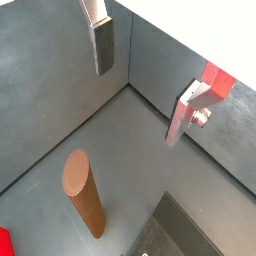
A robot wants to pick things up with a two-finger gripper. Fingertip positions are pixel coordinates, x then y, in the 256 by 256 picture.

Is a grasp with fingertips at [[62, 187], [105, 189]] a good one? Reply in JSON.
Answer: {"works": true}

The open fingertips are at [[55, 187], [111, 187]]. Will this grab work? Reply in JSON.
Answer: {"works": true}

